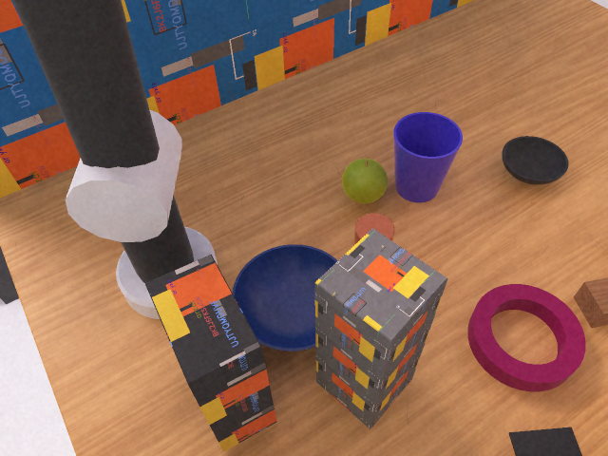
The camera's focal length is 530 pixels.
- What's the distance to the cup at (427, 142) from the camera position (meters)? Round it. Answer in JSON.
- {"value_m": 0.69}
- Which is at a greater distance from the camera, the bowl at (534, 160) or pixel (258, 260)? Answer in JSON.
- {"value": "bowl at (534, 160)"}
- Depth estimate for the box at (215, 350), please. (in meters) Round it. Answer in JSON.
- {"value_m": 0.39}
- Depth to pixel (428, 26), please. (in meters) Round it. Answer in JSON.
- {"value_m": 0.95}
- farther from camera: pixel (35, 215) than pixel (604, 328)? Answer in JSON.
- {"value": true}
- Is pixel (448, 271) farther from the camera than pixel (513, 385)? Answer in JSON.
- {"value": true}
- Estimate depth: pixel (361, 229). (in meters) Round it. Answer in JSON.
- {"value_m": 0.58}
